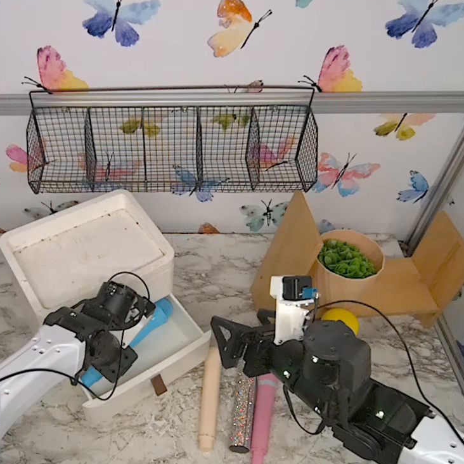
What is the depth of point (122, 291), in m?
0.717
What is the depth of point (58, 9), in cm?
84.9
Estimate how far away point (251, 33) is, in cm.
88.3
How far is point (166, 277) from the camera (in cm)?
87.8
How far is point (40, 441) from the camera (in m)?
0.909
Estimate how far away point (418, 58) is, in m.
0.897
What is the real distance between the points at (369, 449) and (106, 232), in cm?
59.6
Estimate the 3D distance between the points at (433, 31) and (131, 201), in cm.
63.6
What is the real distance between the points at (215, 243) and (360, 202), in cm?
36.5
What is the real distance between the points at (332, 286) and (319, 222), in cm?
35.7
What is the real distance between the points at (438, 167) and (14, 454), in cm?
110.0
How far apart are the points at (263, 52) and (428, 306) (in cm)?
62.3
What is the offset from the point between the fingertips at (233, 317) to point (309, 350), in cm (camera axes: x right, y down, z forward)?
5.6, 2.6, -19.5
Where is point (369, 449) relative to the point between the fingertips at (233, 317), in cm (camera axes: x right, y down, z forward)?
11.8, 13.4, -20.5
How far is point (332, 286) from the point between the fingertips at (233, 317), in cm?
30.5
